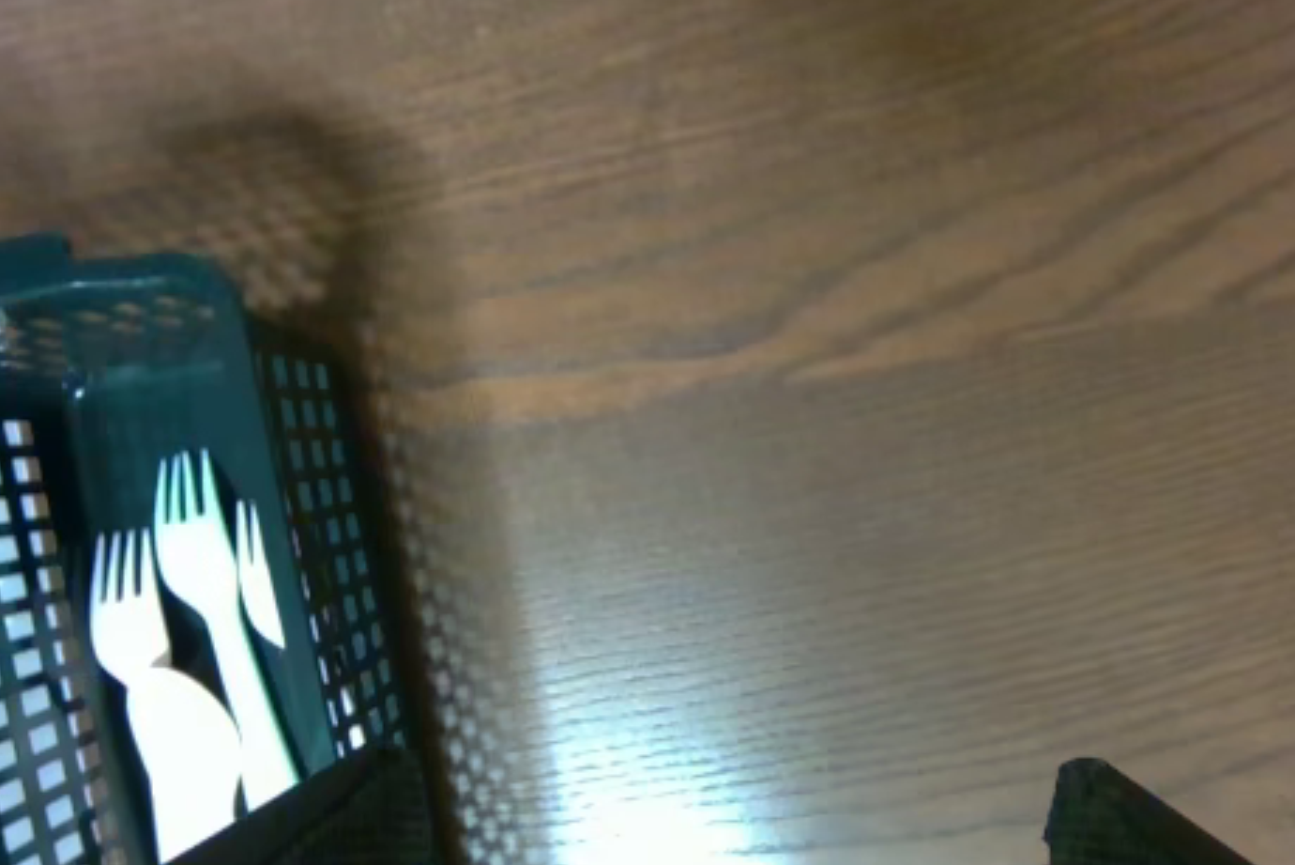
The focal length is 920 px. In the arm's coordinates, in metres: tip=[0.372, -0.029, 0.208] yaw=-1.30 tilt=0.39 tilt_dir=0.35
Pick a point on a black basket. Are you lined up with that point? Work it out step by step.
Black basket: at (40, 367)
Going straight down, the gripper lands at: (752, 561)
Error right in the picture ~ -0.226 m
Error up in the picture ~ 0.063 m
Picture right, in the arm's axes = (cos(yaw), sin(yaw)) = (cos(-1.30), sin(-1.30)) = (0.267, -0.964)
Picture up, in the arm's axes = (-sin(yaw), cos(yaw)) = (0.964, 0.267)
Move = error right * picture right + error up * picture up = -0.226 * (0.267, -0.964) + 0.063 * (0.964, 0.267) = (0.000, 0.235) m
Goal = tip + move = (0.372, -0.029) + (0.000, 0.235) = (0.372, 0.206) m
Distance to move = sqrt(0.000**2 + 0.235**2) = 0.235 m
Lined up (within 0.02 m)? 0.235 >= 0.02, so no
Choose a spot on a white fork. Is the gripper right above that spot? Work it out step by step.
White fork: at (195, 559)
Going straight down, the gripper lands at: (752, 561)
Error right in the picture ~ -0.189 m
Error up in the picture ~ 0.001 m
Picture right, in the arm's axes = (cos(yaw), sin(yaw)) = (cos(-1.30), sin(-1.30)) = (0.267, -0.964)
Picture up, in the arm's axes = (-sin(yaw), cos(yaw)) = (0.964, 0.267)
Move = error right * picture right + error up * picture up = -0.189 * (0.267, -0.964) + 0.001 * (0.964, 0.267) = (-0.049, 0.182) m
Goal = tip + move = (0.372, -0.029) + (-0.049, 0.182) = (0.323, 0.153) m
Distance to move = sqrt((-0.049)**2 + 0.182**2) = 0.188 m
Lined up (within 0.02 m)? 0.188 >= 0.02, so no
